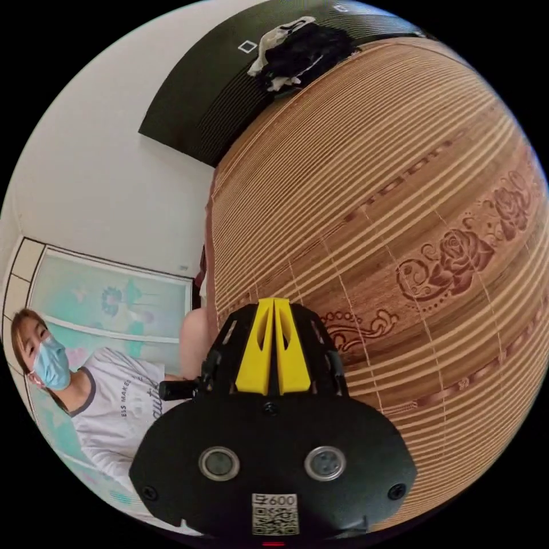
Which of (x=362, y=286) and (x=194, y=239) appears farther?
(x=194, y=239)

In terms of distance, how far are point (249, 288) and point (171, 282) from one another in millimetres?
2511

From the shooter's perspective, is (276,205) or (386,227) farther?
(276,205)

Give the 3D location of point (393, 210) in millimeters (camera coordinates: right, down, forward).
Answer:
(177, -107, 191)

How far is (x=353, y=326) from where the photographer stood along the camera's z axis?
214mm

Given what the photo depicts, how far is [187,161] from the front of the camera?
1.060 metres

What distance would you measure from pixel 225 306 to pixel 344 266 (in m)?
0.383

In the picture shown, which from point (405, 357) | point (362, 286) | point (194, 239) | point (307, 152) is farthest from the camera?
point (194, 239)

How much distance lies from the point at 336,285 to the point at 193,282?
281.0 cm

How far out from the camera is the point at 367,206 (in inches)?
8.74

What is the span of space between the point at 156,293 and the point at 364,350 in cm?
272.6

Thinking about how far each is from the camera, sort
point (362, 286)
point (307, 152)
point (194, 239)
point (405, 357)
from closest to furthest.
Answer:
point (405, 357), point (362, 286), point (307, 152), point (194, 239)

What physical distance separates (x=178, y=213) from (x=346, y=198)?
1.867 m

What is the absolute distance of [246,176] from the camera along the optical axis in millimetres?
548

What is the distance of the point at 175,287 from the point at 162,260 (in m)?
0.506

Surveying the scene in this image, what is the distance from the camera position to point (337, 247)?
10.05 inches

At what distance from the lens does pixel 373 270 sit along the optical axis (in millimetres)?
207

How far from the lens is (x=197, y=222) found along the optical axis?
169.9 centimetres

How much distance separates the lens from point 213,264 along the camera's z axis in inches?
24.03

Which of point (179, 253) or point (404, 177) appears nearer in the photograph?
point (404, 177)

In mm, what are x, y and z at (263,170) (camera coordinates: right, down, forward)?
(-43, -377, 467)

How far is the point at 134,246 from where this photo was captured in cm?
166.1

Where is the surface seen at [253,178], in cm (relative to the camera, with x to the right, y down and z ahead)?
(-8.0, -36.7, 50.2)
